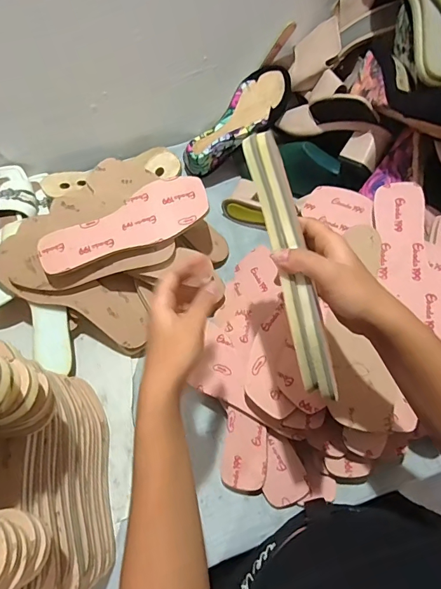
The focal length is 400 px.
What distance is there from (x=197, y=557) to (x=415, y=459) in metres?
0.332

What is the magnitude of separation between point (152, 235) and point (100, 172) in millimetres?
150

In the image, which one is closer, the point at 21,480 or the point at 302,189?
the point at 21,480

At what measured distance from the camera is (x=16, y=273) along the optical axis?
0.559 metres

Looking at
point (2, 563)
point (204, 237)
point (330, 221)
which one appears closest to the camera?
point (2, 563)

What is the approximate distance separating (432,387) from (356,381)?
13.6 centimetres

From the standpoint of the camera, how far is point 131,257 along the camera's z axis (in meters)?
0.562

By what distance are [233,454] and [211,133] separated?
1.645 ft

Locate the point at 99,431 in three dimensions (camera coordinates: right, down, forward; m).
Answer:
(-0.159, 0.180, 0.528)

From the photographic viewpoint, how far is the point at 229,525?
0.505 meters

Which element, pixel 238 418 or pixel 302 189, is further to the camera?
pixel 302 189

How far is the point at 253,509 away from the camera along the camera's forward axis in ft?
1.678

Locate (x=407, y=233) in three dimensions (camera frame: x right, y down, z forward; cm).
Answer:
(23.4, -7.7, 50.3)

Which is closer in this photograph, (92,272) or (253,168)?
(253,168)

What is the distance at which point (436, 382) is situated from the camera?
0.320m

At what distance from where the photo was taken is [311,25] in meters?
0.687

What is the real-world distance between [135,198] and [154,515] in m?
0.405

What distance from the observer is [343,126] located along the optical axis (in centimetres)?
62.0

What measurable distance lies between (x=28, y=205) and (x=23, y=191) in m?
0.033

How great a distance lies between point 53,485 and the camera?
0.396 metres

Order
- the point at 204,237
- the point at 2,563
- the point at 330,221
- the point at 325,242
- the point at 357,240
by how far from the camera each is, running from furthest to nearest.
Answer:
the point at 204,237 → the point at 330,221 → the point at 357,240 → the point at 325,242 → the point at 2,563

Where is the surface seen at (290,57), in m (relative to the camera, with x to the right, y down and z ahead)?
(0.122, -0.411, 0.700)

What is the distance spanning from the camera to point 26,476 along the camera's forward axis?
36.3 centimetres
